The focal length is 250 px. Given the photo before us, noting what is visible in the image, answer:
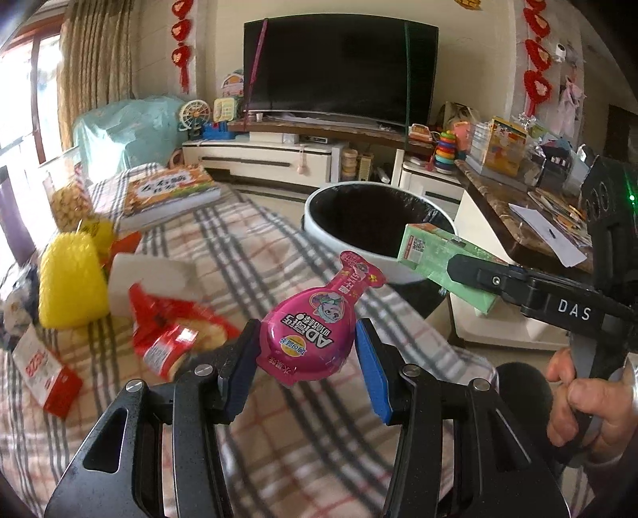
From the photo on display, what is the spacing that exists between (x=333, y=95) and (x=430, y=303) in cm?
142.9

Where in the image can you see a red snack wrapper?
(172, 331)

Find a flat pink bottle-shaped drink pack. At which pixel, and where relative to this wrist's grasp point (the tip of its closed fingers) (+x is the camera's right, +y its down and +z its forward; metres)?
(315, 323), offset (0.004, -0.007, -0.019)

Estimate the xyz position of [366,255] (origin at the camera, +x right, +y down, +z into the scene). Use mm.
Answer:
(55, -7, 223)

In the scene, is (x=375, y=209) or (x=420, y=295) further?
(x=375, y=209)

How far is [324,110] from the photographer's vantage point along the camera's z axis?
4.265 feet

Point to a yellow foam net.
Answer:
(72, 279)

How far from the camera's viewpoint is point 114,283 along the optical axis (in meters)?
0.144

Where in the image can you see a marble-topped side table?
(518, 223)

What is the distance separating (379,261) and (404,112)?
1325mm

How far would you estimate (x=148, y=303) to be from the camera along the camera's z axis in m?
0.146

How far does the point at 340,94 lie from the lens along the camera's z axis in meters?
1.194

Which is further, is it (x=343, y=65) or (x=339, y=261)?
(x=343, y=65)

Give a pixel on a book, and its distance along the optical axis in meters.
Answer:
[168,195], 0.328 meters

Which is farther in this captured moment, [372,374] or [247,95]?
[247,95]

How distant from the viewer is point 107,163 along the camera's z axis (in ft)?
4.077

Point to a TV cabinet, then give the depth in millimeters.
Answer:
[279,155], 1380 millimeters

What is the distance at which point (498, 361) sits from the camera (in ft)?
1.930

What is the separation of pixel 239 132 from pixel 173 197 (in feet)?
4.712

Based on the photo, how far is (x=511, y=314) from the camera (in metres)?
0.649

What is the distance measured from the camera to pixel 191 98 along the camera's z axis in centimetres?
154.8

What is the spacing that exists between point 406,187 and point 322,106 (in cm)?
71.0

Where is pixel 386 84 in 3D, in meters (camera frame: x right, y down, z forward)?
(0.440, -0.987, 1.052)
